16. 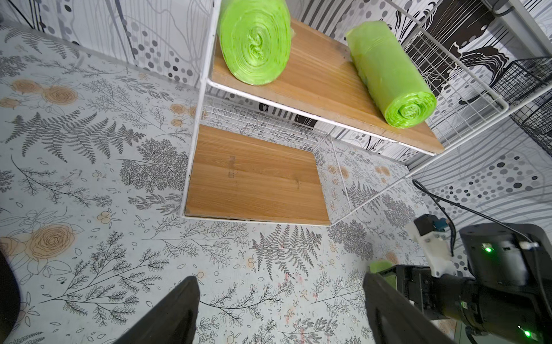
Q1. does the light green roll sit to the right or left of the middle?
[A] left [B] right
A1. [B]

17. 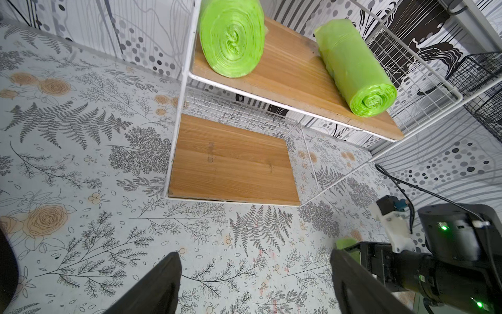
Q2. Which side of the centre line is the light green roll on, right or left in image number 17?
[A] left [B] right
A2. [B]

